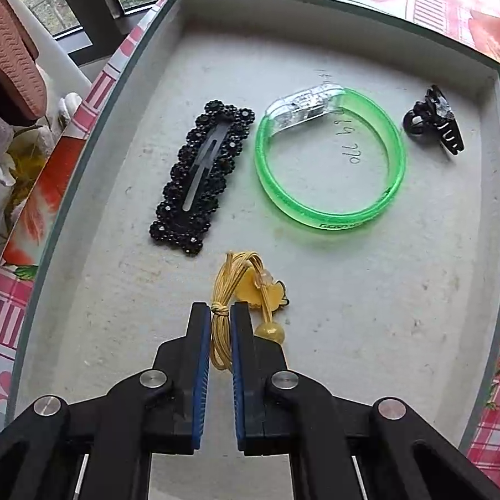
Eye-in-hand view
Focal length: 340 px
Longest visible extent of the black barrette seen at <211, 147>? 8.0 centimetres
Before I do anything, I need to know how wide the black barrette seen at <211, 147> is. 2.8 centimetres
